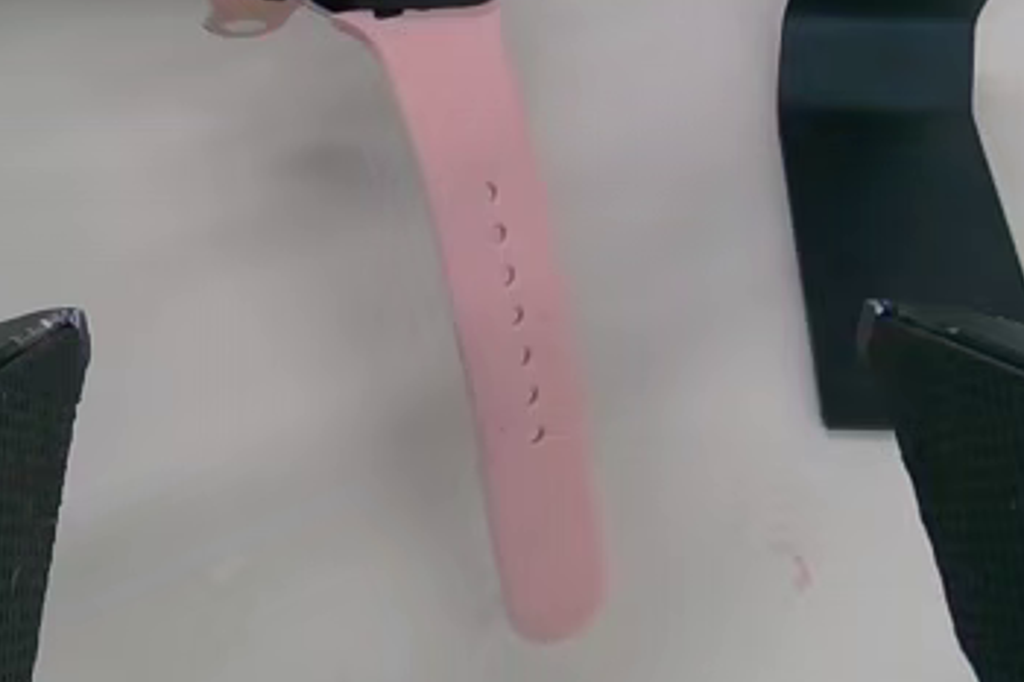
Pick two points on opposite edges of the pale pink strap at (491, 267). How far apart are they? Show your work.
Physical size ≈ 9.4 cm
Endpoints: (417, 15), (593, 616)
Apparent size = √((593 − 417)² + (616 − 15)²) = 626 px
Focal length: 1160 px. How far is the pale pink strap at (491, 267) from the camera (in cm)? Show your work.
Depth = focal length × physical size / apparent size = 1160 × 9.4 / 626 = 17.4 cm
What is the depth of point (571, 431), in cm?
16.9
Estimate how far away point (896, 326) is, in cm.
9.7
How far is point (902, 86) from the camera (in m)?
0.297
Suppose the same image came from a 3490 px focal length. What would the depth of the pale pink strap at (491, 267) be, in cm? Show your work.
Depth = focal length × physical size / apparent size = 3490 × 9.4 / 626 = 52.4 cm
